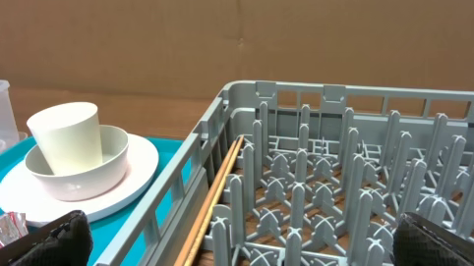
If this photo were printed on thin paper, held up to a light and viewed from the back, on which side would the white bowl at x=77, y=186 be: right or left?

right

To slip past the white bowl at x=77, y=186 without contact, should the gripper travel along the left or right part of the frame?

right

